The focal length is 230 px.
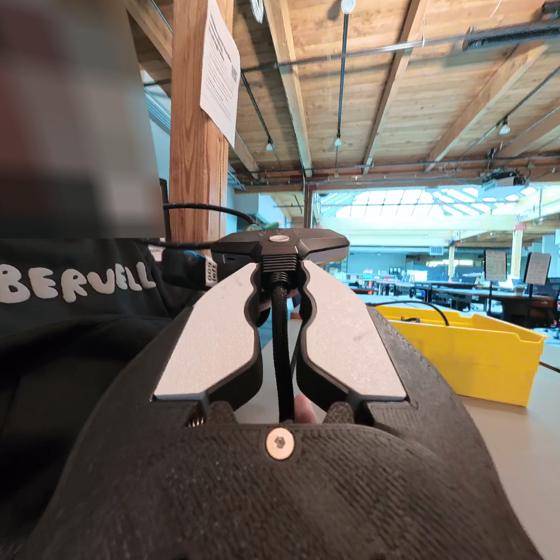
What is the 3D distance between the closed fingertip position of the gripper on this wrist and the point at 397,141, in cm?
538.0

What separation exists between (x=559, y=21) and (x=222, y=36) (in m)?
2.890

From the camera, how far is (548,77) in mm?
2862

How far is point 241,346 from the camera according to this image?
0.252 feet

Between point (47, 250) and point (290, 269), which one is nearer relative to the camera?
point (290, 269)

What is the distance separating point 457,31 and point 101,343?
12.799 feet

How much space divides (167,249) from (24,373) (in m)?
0.173

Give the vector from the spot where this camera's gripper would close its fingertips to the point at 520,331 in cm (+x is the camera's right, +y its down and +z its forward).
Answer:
(36.0, 8.5, 20.8)

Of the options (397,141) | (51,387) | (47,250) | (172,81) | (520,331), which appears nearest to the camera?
(51,387)

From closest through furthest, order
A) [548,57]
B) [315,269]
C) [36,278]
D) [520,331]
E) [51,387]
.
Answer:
[315,269] → [51,387] → [36,278] → [520,331] → [548,57]

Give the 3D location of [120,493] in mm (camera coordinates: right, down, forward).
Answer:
(-29, 39, 43)

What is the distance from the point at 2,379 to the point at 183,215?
0.784m

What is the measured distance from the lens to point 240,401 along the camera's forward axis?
2.91 inches

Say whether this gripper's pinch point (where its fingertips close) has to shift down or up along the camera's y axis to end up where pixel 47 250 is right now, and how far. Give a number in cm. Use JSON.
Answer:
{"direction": "up", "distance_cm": 3.2}

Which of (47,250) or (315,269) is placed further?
(47,250)

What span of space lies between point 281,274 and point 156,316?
0.371 metres

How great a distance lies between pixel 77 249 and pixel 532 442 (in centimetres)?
62.4

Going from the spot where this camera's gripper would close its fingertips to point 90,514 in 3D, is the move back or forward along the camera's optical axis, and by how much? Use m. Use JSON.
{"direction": "back", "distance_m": 0.104}

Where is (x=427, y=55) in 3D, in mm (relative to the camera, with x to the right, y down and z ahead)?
(1673, -2547, 2666)

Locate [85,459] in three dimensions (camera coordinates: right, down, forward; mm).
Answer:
(-42, 39, 51)

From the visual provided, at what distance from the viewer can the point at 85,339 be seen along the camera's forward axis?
0.853ft

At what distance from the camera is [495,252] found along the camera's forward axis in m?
2.459

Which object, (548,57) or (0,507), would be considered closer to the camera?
(0,507)

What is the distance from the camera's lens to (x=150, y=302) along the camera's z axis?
42.4 centimetres

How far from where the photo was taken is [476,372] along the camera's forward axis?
33.6cm

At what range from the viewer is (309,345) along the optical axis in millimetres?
77

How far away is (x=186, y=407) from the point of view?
0.060 metres
